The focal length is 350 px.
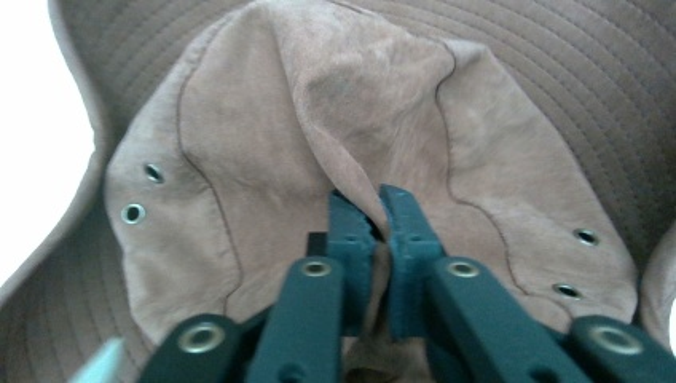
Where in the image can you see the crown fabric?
[375, 198]

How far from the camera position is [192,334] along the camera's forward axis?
57mm

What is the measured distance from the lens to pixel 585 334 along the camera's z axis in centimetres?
5.5

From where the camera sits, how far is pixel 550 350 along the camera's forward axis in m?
0.049

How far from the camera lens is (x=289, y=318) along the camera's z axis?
0.057 metres

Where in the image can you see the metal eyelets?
(133, 214)

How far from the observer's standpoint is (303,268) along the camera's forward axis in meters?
0.070

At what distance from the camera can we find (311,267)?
7.1 centimetres

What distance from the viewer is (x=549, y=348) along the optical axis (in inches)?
1.95
